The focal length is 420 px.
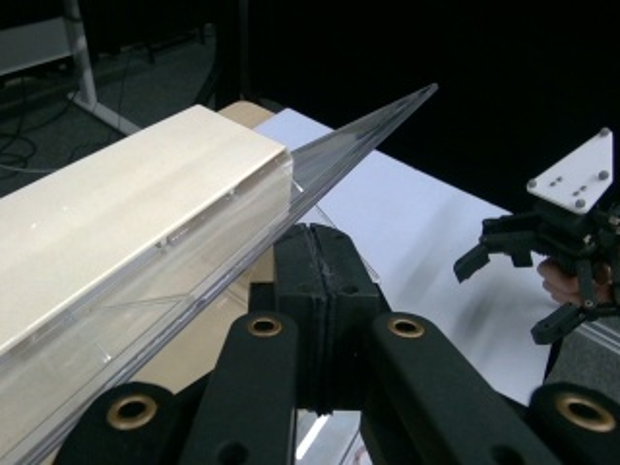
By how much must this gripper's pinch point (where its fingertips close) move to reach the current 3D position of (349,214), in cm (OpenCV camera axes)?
(5.4, -3.3, 47.5)

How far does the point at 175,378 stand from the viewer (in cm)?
25.0

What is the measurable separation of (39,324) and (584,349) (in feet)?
5.211

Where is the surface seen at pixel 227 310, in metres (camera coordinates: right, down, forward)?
(-0.058, 0.055, 0.292)

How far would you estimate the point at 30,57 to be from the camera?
1491mm

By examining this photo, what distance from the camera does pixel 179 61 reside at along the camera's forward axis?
2.293 m

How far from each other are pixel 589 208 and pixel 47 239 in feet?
1.205

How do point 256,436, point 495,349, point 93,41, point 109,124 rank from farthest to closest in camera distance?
point 93,41, point 109,124, point 495,349, point 256,436

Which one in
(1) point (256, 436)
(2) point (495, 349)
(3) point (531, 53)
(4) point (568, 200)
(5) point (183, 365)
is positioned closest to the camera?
(1) point (256, 436)

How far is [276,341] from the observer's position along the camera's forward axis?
6.7 centimetres

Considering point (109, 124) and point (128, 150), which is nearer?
point (128, 150)

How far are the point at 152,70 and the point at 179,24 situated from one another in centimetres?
44.3

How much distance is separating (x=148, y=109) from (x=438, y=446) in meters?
2.105

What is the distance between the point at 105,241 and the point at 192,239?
3.6cm

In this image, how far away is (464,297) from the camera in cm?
52.2

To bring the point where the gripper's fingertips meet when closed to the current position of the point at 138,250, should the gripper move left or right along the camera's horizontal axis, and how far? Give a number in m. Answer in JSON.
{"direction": "left", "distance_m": 0.065}

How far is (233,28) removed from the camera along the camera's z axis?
1213 millimetres

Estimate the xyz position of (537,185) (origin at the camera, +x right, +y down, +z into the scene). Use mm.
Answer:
(195, -41, 381)

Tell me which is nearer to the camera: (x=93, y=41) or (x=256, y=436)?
(x=256, y=436)

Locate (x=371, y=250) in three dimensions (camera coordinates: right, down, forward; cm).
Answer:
(7.6, 2.3, 54.7)

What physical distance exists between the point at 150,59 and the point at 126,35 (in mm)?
160

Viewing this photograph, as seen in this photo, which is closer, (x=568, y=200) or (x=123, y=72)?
(x=568, y=200)

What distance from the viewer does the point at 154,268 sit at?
164 millimetres

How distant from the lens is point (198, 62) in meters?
2.320

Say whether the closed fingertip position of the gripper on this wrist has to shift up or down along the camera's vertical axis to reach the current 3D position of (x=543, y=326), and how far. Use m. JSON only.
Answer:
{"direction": "down", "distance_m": 0.069}

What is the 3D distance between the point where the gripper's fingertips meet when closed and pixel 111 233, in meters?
0.090

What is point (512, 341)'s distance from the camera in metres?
0.489
